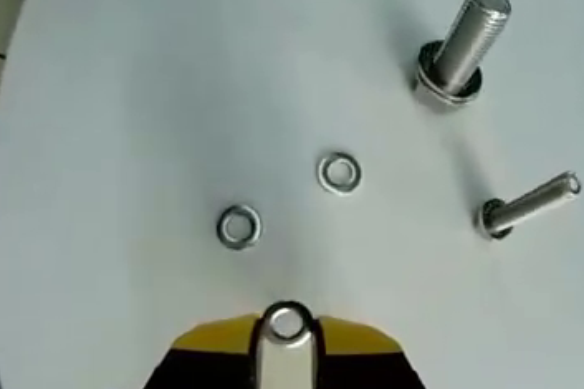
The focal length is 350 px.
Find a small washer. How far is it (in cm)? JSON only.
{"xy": [338, 168], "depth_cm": 15.6}
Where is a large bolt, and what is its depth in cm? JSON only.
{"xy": [449, 63], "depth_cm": 13.9}
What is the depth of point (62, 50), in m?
0.195
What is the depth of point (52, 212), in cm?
15.5
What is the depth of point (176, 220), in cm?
15.1
